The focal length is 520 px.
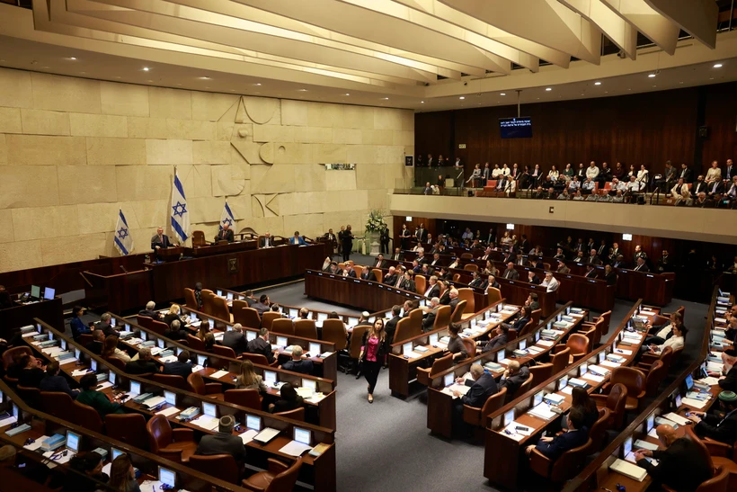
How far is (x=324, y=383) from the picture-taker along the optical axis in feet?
22.3

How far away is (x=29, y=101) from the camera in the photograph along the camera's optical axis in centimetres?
1306

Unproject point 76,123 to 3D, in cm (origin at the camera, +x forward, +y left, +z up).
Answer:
(1393, 778, 326)

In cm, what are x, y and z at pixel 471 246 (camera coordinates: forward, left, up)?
(1788, -352, -3)

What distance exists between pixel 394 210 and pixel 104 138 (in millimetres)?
10798

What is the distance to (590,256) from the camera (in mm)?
15672

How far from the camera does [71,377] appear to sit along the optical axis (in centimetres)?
719

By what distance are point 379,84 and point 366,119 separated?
4523mm

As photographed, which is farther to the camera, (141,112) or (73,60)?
(141,112)

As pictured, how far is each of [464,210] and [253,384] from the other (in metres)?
13.3

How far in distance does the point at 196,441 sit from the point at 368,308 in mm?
7497

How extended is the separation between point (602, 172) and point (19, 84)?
16.9m

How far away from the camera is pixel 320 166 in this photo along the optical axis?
20125mm

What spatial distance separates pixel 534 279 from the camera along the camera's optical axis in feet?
43.0

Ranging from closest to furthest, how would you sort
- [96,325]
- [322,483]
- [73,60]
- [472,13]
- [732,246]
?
[322,483], [472,13], [96,325], [73,60], [732,246]

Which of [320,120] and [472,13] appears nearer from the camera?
[472,13]

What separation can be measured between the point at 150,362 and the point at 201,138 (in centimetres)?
1088

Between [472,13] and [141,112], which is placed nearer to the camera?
[472,13]

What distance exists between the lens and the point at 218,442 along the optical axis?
5062 millimetres

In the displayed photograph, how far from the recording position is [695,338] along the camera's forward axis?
10875 millimetres

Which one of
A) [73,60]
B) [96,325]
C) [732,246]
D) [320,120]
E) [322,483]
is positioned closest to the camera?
[322,483]

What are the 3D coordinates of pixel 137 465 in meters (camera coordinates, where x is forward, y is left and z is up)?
(4.90, 2.17, -2.06)

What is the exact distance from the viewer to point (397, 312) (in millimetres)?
10031
